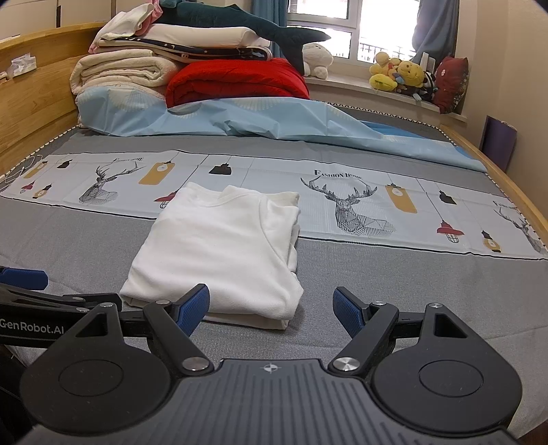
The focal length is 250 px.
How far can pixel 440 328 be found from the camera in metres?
0.074

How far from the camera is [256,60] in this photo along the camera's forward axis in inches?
34.07

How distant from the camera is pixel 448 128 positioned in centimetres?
111.9

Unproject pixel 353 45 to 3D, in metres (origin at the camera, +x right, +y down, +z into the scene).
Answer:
(0.701, -1.586, 1.696)

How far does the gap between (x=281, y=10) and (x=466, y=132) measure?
157.5cm

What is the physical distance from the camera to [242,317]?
303 mm

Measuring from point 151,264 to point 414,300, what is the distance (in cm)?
38.8

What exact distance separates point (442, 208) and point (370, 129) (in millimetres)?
458

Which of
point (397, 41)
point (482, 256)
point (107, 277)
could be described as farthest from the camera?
point (397, 41)

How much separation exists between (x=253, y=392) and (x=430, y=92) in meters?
1.734

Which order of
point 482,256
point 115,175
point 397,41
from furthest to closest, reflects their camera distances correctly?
point 397,41 → point 115,175 → point 482,256

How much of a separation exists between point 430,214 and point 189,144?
0.726 m

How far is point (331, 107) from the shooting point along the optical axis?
2.627ft

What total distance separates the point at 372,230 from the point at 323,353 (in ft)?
0.891

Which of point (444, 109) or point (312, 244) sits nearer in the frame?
point (312, 244)

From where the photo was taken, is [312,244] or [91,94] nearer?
[312,244]

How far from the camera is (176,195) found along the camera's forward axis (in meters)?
0.460

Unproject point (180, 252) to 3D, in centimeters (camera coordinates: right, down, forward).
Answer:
(-13.0, 3.2, 34.9)

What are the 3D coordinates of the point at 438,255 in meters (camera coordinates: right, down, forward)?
(0.317, 0.049, 0.412)

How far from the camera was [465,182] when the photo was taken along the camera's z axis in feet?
2.249

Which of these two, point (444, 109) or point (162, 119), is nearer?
point (162, 119)

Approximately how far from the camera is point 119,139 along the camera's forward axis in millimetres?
839

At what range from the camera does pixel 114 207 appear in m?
0.489
